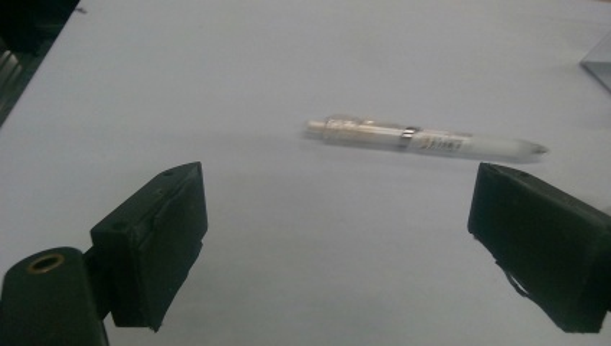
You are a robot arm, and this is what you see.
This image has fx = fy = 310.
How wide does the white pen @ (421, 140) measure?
~1.5 cm.
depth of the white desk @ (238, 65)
~19.9 cm.
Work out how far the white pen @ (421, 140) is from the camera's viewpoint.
~18.3 cm.
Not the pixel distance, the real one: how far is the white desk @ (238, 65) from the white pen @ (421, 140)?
~12.2 cm.
